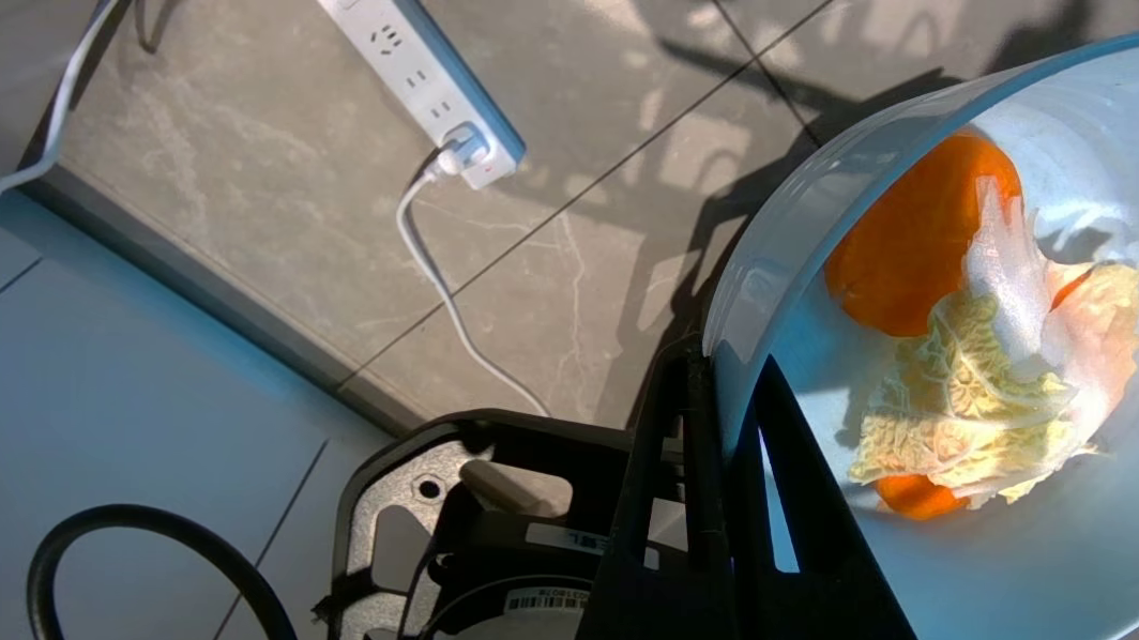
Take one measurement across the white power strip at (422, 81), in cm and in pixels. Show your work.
Actual span ≈ 6.2 cm
Edge pixels: (400, 99), (457, 53)
Span in the image = √((457 - 400)² + (99 - 53)²) = 73 px
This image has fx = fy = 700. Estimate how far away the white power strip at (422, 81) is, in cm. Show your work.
Depth = focal length · actual span / span in the image = 700 · 6.2 / 73 = 59.5 cm
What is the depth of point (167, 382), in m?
0.713
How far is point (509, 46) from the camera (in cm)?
57.4
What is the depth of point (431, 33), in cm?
56.0
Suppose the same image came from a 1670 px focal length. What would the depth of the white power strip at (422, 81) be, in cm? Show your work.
Depth = focal length · actual span / span in the image = 1670 · 6.2 / 73 = 141.8 cm
